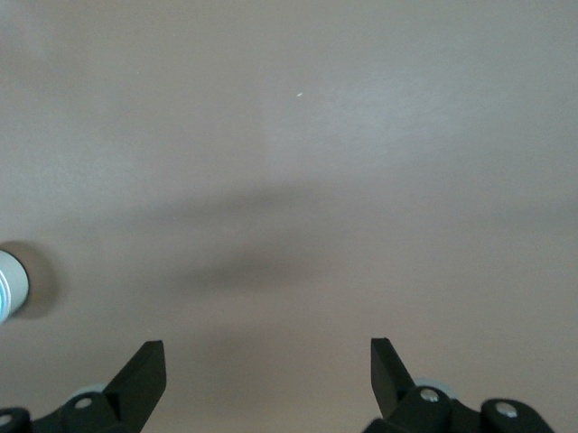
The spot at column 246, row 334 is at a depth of 50.1 cm.
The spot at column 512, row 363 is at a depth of 47.4 cm.
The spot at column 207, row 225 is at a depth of 47.6 cm.
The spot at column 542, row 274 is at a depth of 44.9 cm.
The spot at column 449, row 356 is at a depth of 48.0 cm.
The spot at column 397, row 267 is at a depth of 46.4 cm.
